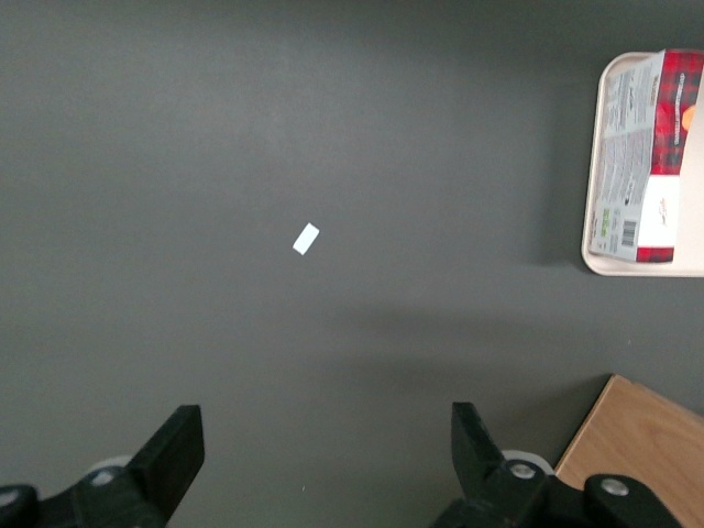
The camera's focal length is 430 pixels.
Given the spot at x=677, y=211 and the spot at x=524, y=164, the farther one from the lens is the spot at x=524, y=164.
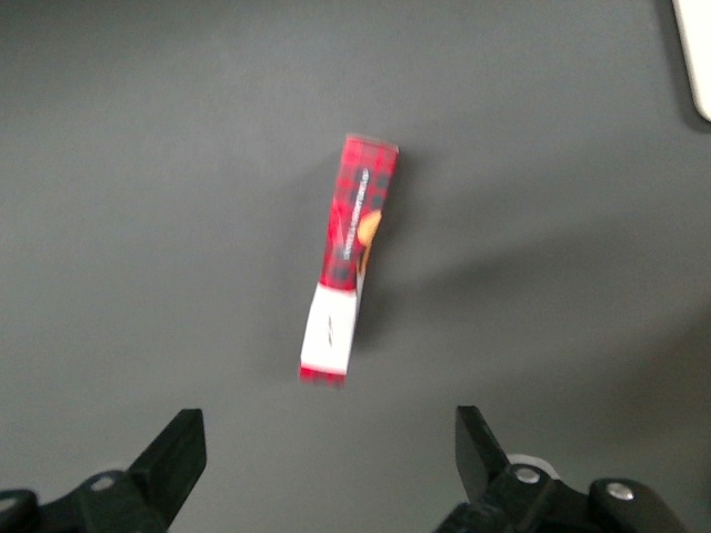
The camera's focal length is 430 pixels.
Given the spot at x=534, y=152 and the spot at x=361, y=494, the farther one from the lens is the spot at x=361, y=494.
